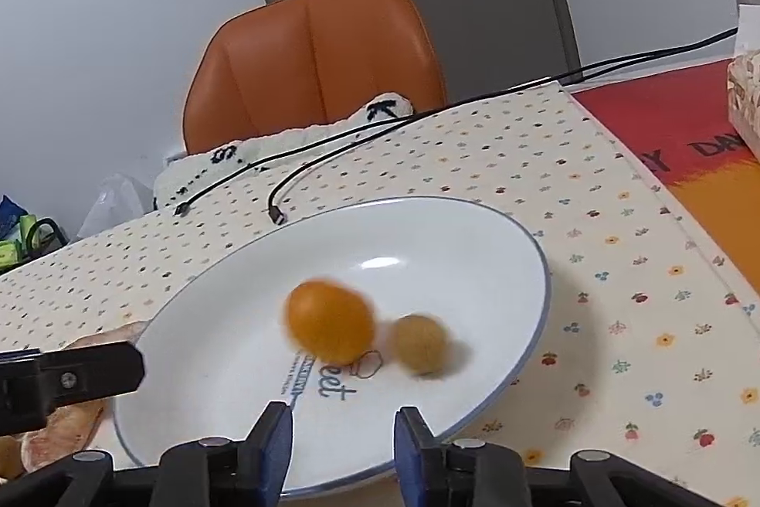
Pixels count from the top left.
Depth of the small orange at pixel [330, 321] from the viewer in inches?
10.2 in
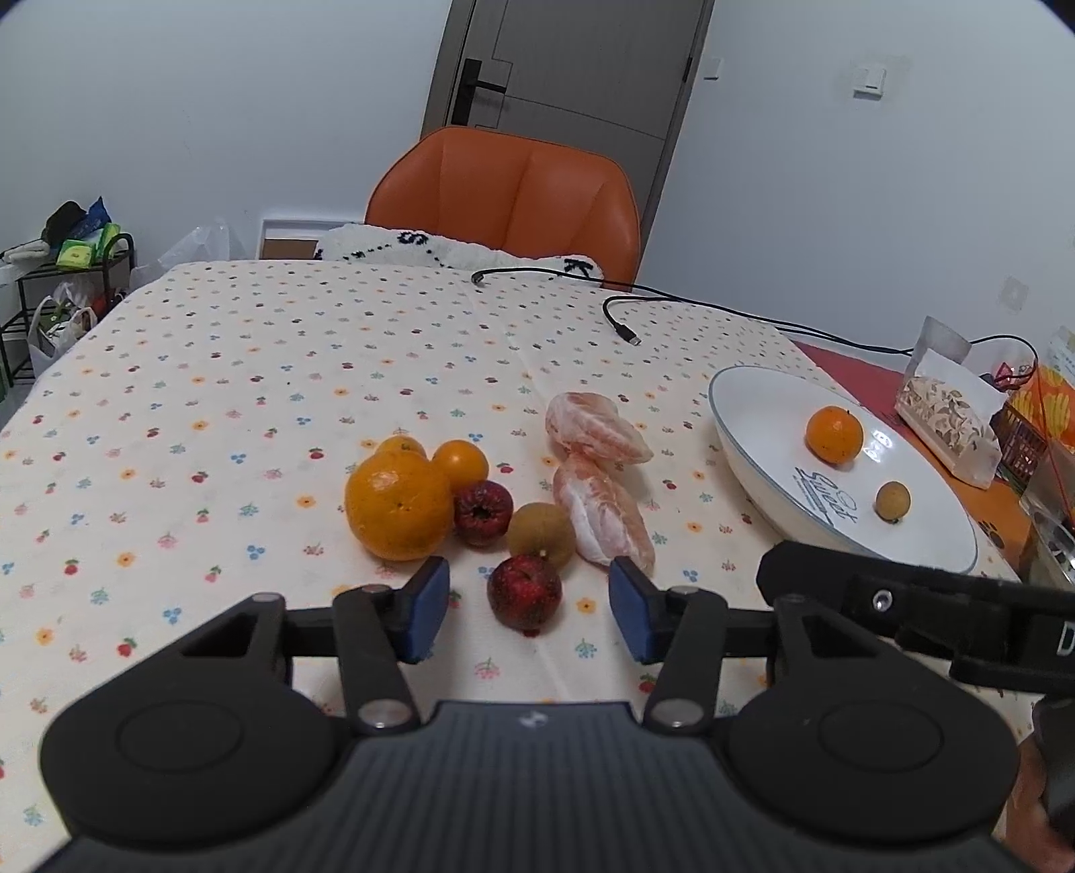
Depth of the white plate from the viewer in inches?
12.7 in
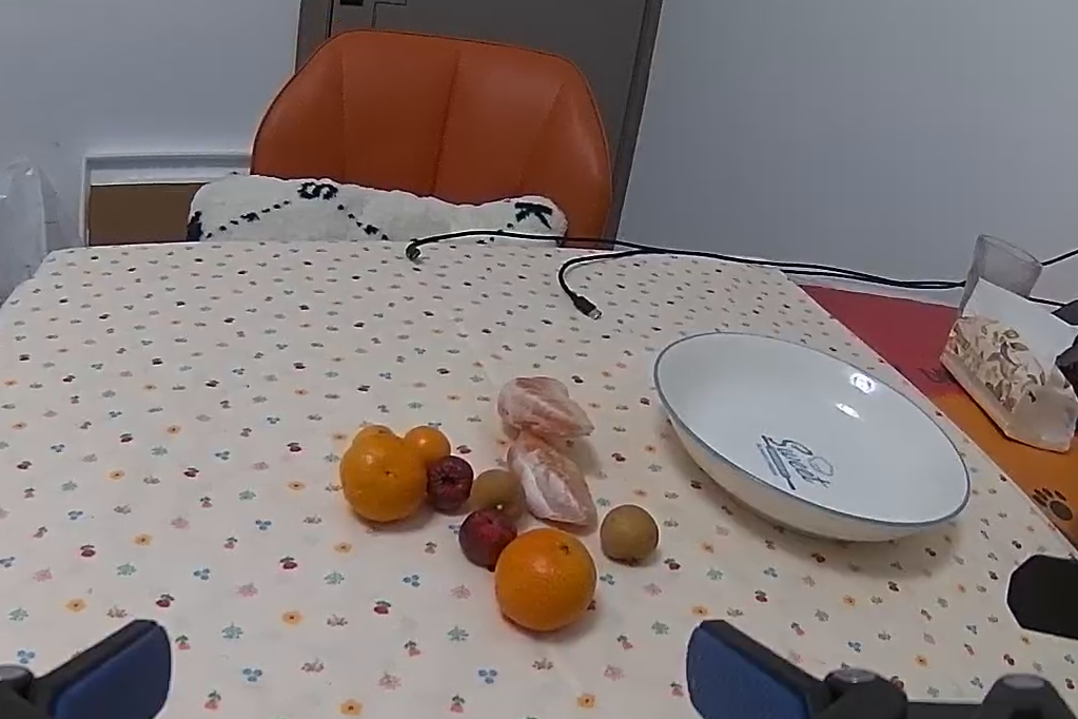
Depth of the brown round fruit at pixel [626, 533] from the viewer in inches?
13.8 in
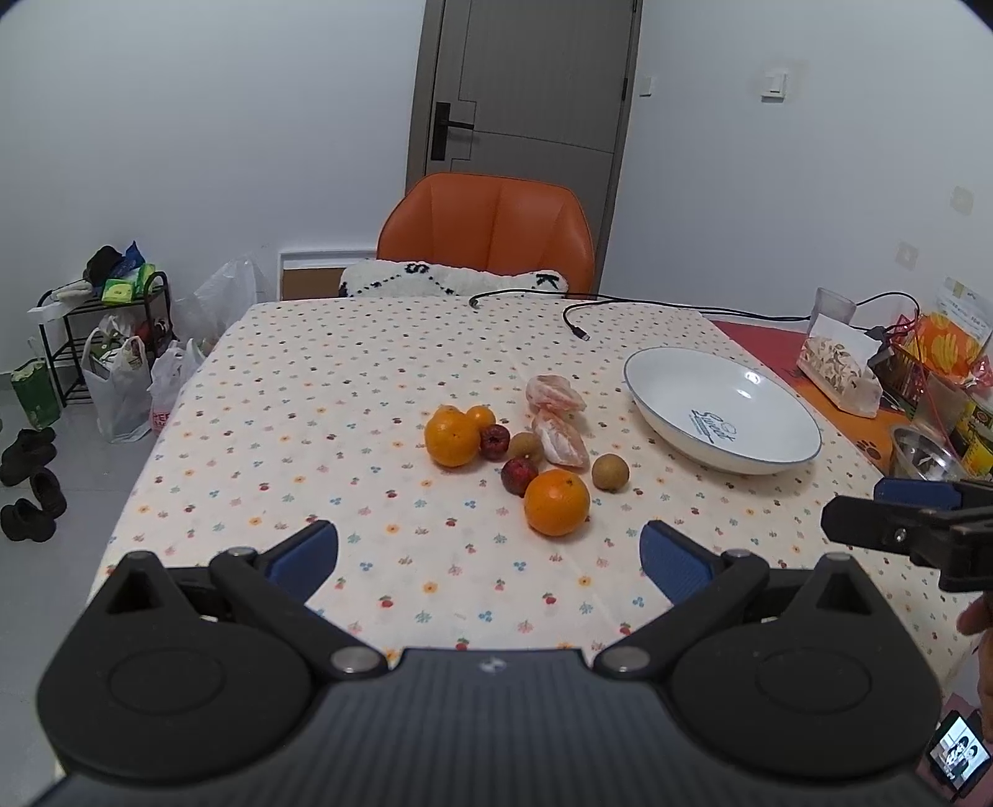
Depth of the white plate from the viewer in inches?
17.5 in
